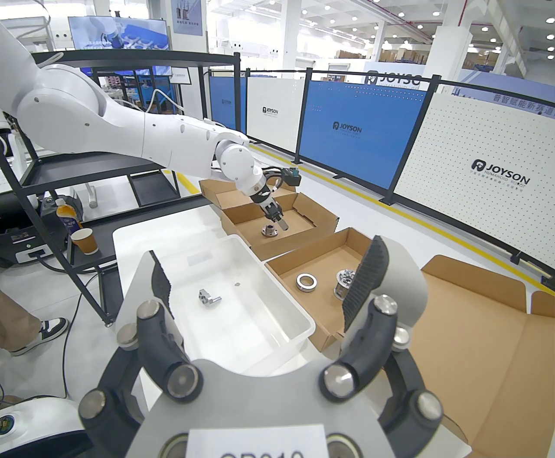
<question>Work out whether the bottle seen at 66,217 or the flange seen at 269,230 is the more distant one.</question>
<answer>the bottle</answer>
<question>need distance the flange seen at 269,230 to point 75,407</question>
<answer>70.1 centimetres</answer>
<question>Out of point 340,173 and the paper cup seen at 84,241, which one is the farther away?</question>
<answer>point 340,173</answer>
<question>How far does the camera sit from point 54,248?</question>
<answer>68.1 centimetres</answer>
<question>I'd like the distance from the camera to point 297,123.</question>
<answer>247.3 centimetres</answer>
